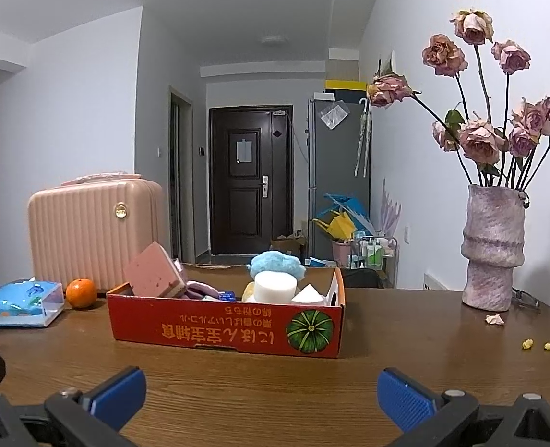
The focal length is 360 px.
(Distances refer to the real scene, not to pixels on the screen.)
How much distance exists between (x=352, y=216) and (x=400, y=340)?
2.402 meters

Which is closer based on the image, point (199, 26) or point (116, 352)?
point (116, 352)

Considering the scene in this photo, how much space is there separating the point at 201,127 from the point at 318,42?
6.411 ft

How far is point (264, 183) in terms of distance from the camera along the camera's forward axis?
5.032 meters

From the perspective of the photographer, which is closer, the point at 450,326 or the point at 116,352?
the point at 116,352

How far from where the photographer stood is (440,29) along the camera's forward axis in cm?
127.7

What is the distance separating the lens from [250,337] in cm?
43.7

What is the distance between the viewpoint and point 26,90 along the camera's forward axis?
9.244 feet

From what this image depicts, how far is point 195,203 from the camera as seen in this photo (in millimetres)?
4445

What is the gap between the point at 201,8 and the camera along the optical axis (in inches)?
115.48

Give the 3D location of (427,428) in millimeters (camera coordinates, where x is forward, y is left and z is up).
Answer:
(65, -35, -44)

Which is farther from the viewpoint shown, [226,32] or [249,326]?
[226,32]

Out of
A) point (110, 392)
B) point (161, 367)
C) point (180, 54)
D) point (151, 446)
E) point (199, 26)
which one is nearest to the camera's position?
point (110, 392)

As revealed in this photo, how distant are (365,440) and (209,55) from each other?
4.748 metres

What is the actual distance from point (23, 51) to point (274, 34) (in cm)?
271.1

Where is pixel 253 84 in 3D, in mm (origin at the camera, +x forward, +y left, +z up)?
(4835, 292, 2002)

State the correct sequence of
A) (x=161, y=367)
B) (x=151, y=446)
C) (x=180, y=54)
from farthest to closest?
(x=180, y=54)
(x=161, y=367)
(x=151, y=446)

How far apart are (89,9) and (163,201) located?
2977 mm

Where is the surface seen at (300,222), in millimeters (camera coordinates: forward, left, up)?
(5064, -355, 23)

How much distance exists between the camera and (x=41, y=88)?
2808 millimetres

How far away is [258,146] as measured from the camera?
4.997 m

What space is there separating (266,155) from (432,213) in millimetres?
3650

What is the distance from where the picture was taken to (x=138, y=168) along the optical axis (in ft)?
9.639
